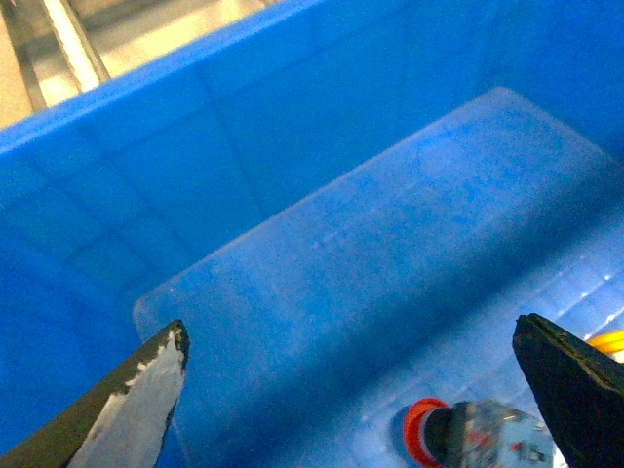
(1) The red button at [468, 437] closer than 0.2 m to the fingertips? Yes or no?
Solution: yes
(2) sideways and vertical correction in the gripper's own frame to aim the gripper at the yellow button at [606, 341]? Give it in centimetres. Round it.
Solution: It's 17 cm to the right and 11 cm down.
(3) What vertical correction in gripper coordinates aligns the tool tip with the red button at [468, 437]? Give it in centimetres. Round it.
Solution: For the arm to point straight at the red button at [468, 437], its up/down shift in gripper coordinates is 10 cm down.
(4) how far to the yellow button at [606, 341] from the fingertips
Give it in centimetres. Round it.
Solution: My estimate: 23 cm.
